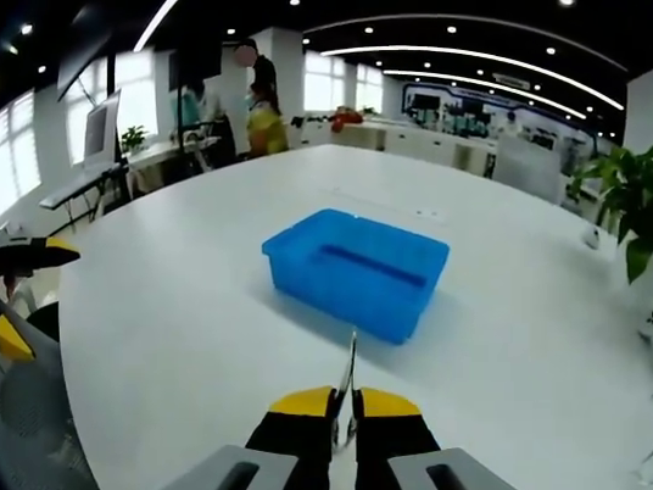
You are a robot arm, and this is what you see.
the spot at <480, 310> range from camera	0.8 feet
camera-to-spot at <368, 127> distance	9.2 feet
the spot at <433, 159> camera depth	7.8 feet
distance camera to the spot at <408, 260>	1.0 feet
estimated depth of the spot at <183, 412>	0.5 feet
